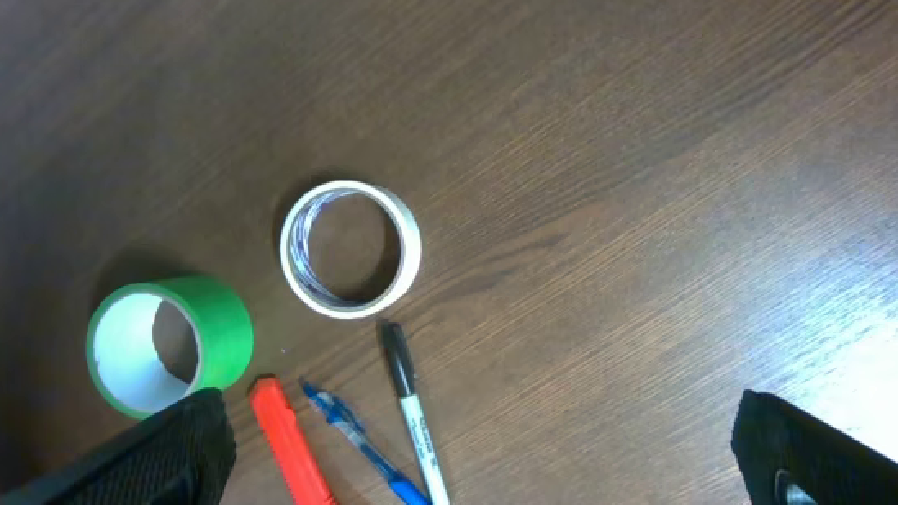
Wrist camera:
Operator: lateral offset of the green tape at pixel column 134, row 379 from the end effector's fingertips.
Robot: 9.7 in left.
Operator: what is distance of the green tape to the camera
Robot: 14.4 in.
